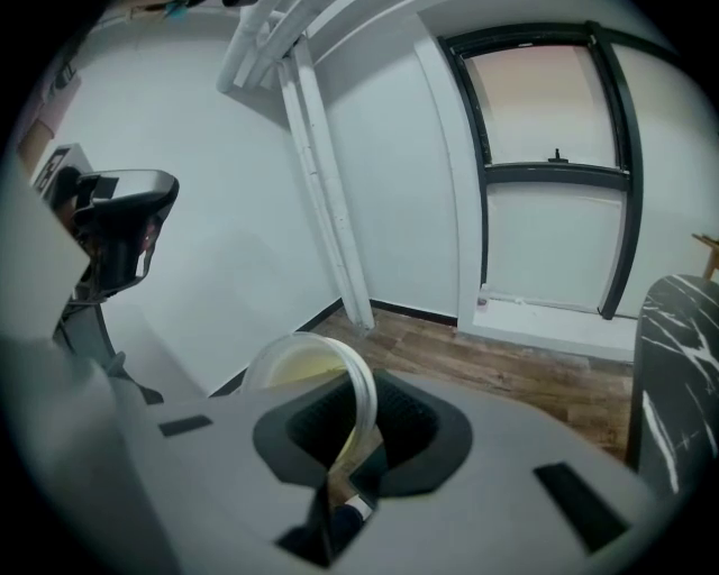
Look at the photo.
Ranking the spot at pixel (335,275) and the spot at pixel (470,291) by depth, the farther comes out as the spot at pixel (335,275).
A string stretched from the spot at pixel (410,329) to the spot at pixel (447,207) would measure 783mm.
From the spot at pixel (225,388) to the spot at pixel (301,290) it is 911mm.
